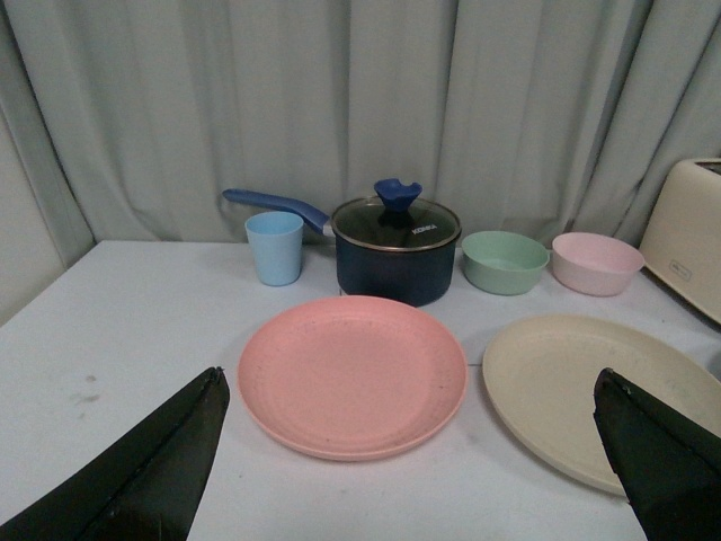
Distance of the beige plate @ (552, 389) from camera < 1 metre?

yes

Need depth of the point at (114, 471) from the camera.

0.068 metres

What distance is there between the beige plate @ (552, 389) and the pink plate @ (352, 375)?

0.201 metres

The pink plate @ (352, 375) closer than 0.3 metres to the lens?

no

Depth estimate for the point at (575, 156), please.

0.612 metres

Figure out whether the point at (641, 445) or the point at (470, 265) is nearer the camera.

the point at (641, 445)

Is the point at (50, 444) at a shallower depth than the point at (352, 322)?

yes

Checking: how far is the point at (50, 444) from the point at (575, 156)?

0.685 metres

